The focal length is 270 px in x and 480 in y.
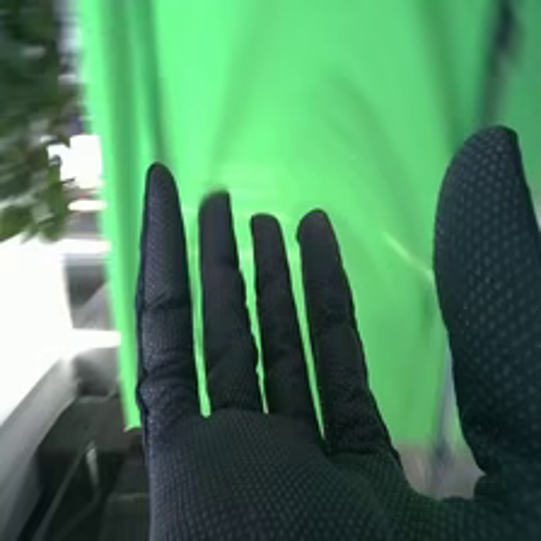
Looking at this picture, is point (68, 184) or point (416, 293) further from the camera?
point (68, 184)

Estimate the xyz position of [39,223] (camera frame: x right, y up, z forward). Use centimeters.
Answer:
(-222.9, 24.5, 258.2)

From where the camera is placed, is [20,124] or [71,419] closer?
[20,124]

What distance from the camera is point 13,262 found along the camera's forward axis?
2631 millimetres

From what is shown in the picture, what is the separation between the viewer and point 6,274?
2.559m

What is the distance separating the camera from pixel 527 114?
1150 mm

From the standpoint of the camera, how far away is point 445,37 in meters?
1.098

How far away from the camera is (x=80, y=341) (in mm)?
3513

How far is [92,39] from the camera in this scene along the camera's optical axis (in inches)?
43.42

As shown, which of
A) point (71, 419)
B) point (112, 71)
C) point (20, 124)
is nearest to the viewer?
point (112, 71)

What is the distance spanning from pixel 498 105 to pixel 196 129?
1.281m

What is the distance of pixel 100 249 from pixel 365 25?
412.5 centimetres

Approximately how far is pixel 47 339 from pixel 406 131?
3.734m

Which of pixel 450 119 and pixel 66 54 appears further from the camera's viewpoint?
pixel 66 54

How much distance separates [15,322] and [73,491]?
3.603 ft

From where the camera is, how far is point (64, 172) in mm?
2631

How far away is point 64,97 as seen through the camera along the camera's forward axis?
261.8cm

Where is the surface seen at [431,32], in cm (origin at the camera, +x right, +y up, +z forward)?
(63.8, 53.7, 109.3)

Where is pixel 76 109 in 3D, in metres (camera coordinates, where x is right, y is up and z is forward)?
(-2.062, 0.936, 2.828)

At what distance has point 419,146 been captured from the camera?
46.10 inches

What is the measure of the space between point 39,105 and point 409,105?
3.059 meters

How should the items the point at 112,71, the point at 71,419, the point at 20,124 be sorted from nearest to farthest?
the point at 112,71 → the point at 20,124 → the point at 71,419

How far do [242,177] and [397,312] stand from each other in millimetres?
815
